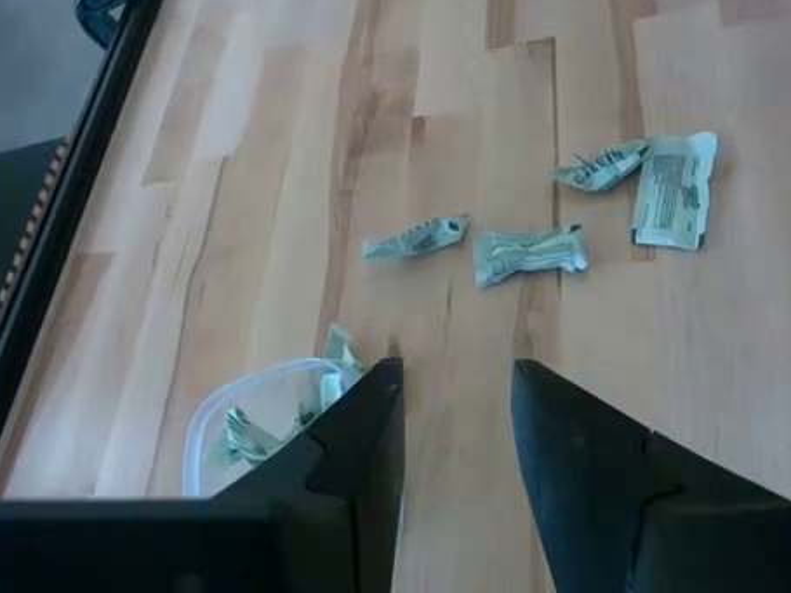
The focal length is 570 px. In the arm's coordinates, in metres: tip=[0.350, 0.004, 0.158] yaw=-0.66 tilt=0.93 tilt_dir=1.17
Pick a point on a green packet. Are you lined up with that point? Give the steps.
Green packet: pixel (671, 199)
Spot straight below the gripper: (553, 509)
Offset right in the picture ≈ 0.073 m
Offset up in the picture ≈ 0.130 m
Picture right, in the arm's axes = (cos(yaw), sin(yaw)) = (cos(-0.66), sin(-0.66)) = (0.790, -0.613)
Picture up, in the arm's axes = (-sin(yaw), cos(yaw)) = (0.613, 0.790)
Move = offset right × picture right + offset up × picture up = 0.073 × (0.790, -0.613) + 0.130 × (0.613, 0.790) = (0.137, 0.058) m
New position = tip + move = (0.350, 0.004) + (0.137, 0.058) = (0.487, 0.062) m
Distance to move = √(0.137² + 0.058²) = 0.149 m
Lined up (within 0.02 m)? 0.149 ≥ 0.02, so no
